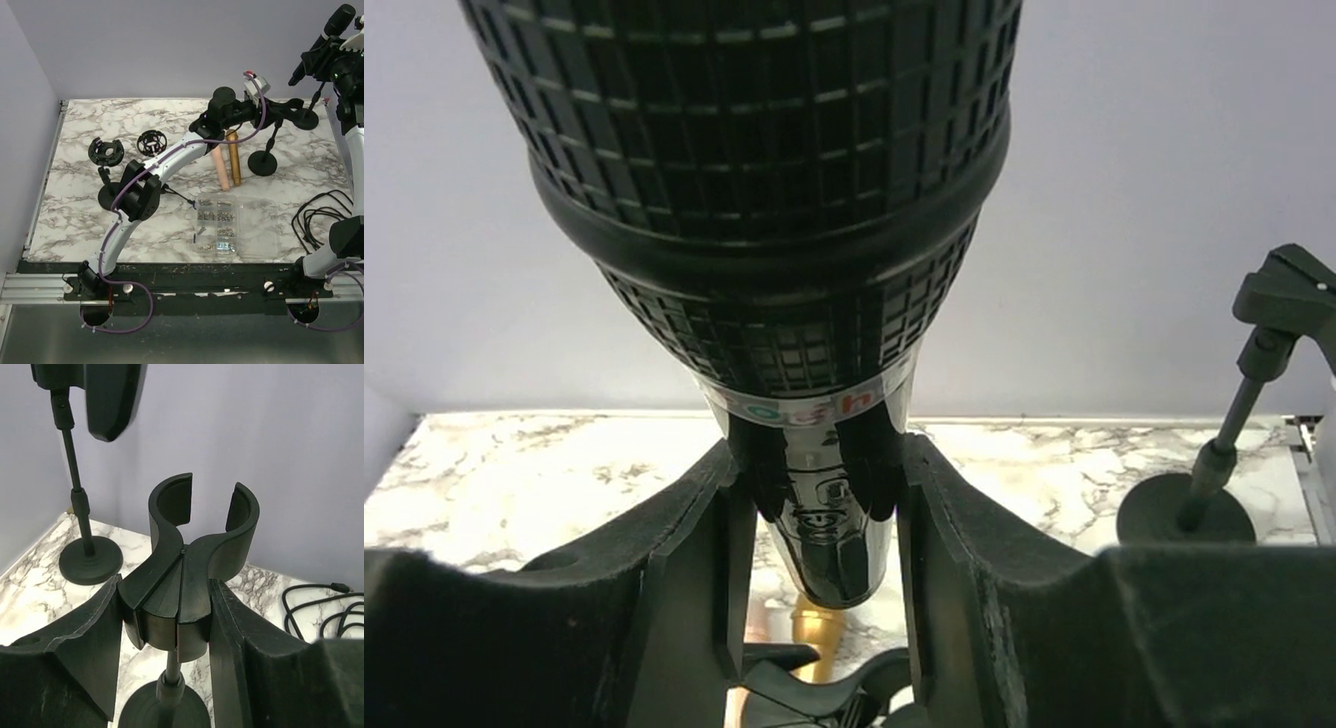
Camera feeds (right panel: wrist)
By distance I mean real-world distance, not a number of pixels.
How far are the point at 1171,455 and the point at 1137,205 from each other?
27.6cm

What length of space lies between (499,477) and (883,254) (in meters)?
0.864

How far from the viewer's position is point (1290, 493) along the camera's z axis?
1.737 ft

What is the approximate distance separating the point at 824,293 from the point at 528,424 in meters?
0.882

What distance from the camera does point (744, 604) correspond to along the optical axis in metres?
0.117

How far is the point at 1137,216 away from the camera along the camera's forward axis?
43.0 centimetres

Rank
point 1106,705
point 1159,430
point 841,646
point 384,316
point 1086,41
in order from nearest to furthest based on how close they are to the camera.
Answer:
point 1106,705 → point 1086,41 → point 841,646 → point 1159,430 → point 384,316

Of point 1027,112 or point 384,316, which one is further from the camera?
point 384,316

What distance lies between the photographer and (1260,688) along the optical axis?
0.095 feet

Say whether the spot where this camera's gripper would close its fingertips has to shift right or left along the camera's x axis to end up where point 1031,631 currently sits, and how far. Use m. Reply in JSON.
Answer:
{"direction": "right", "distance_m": 0.020}

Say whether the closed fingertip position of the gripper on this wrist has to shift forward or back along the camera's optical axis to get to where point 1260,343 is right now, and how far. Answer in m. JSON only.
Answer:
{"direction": "forward", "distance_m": 0.177}

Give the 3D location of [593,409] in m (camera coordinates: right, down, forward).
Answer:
(-0.355, 0.059, 0.807)

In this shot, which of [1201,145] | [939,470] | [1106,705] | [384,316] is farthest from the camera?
[384,316]

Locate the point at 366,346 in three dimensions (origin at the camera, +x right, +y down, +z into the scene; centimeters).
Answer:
(-64.5, -2.7, 77.9)

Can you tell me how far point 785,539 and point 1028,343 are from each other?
466 mm

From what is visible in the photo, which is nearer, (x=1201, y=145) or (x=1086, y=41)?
(x=1086, y=41)

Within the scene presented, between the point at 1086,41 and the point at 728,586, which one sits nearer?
the point at 728,586

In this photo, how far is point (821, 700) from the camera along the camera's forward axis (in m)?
0.239

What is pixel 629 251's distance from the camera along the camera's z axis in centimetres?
6.1

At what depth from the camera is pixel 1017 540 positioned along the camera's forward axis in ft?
0.256

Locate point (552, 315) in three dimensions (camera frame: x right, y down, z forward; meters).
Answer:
(-0.333, -0.058, 0.655)

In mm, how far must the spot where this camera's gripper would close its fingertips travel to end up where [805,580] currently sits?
35

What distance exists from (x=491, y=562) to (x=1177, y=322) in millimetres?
774

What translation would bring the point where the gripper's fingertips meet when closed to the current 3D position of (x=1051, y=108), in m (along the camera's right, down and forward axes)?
(0.131, -0.184, 0.227)

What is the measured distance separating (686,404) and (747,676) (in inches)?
21.11

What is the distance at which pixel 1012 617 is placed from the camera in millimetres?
46

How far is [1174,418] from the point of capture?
0.603 meters
